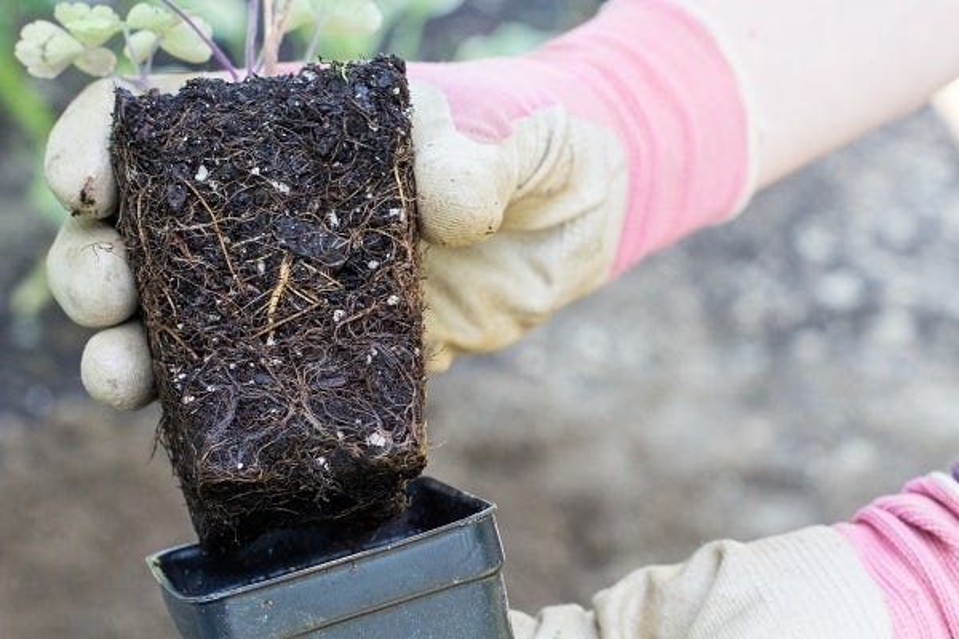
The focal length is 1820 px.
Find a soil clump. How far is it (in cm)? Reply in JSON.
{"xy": [280, 291], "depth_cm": 36.9}
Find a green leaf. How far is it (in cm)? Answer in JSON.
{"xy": [47, 48], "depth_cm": 40.3}
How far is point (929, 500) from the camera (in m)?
0.41
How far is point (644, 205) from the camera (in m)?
0.47
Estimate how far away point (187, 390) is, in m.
0.37
